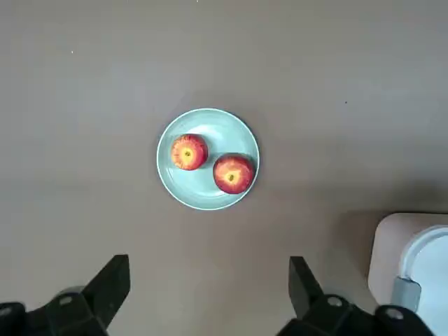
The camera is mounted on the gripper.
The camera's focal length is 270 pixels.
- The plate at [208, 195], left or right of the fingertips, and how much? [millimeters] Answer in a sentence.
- The left/right gap between the gripper fingers and the plate at [208, 195] measures 33 millimeters left.
